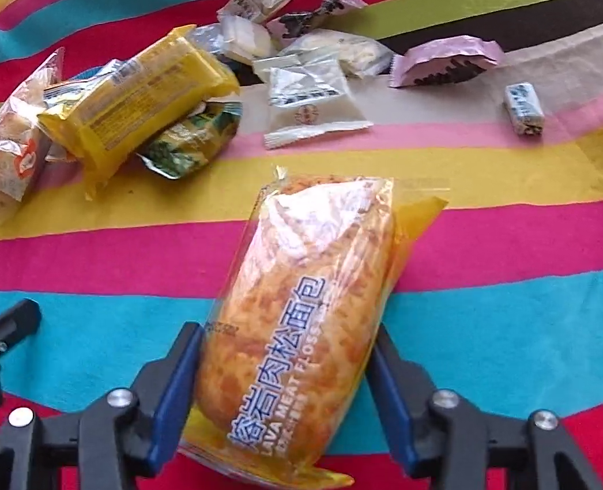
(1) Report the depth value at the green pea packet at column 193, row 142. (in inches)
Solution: 7.4 in
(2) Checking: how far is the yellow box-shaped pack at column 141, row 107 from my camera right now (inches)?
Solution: 7.4 in
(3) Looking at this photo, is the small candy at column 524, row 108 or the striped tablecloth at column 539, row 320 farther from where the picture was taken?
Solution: the small candy
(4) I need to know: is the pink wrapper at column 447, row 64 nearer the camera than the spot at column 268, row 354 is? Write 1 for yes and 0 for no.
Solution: 0
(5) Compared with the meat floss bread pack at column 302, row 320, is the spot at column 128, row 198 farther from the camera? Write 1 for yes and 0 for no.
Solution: 1
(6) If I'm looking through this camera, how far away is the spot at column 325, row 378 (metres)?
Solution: 0.089 m
